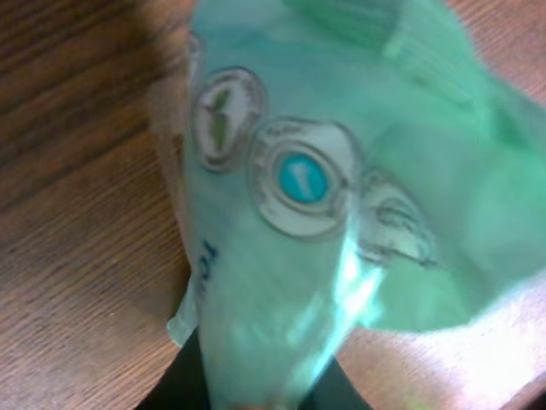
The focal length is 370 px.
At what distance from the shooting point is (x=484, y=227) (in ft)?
0.560

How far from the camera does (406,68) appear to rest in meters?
0.125

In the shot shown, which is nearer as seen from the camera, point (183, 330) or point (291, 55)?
point (291, 55)

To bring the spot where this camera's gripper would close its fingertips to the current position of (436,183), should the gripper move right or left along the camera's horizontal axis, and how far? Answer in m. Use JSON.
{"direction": "right", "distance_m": 0.069}

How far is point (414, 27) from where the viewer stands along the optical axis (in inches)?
4.84

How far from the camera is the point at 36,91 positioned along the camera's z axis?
91mm

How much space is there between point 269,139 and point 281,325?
1.50 inches

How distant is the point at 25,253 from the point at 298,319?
0.084 meters

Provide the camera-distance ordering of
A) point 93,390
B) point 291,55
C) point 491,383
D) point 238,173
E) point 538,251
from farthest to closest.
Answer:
1. point 491,383
2. point 538,251
3. point 93,390
4. point 291,55
5. point 238,173

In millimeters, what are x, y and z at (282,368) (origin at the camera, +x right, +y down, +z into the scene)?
(2, 29, 65)

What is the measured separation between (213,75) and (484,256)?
155 millimetres

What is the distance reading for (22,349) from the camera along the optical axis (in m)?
0.112

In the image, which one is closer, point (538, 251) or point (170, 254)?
point (170, 254)

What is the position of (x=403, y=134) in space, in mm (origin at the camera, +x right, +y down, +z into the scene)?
(45, -24, 131)

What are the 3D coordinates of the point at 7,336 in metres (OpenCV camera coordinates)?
(-0.082, 0.041, 0.108)

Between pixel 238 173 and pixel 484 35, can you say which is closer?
pixel 238 173

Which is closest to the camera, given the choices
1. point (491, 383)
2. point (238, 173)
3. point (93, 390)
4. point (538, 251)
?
point (238, 173)

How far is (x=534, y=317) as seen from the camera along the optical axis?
231mm

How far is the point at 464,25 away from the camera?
0.138 meters

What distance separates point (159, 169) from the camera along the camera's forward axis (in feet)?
0.363

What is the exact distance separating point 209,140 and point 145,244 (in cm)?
5.0

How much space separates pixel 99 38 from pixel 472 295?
0.642 ft

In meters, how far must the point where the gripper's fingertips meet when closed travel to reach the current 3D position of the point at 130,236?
0.050

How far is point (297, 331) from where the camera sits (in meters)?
0.067

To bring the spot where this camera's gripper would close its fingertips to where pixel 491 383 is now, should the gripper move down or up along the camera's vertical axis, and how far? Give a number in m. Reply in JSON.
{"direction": "down", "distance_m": 0.077}

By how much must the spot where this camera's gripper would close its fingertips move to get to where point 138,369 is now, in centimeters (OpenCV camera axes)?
(-4.3, 2.5, 3.7)

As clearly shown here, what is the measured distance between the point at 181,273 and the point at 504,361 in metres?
0.218
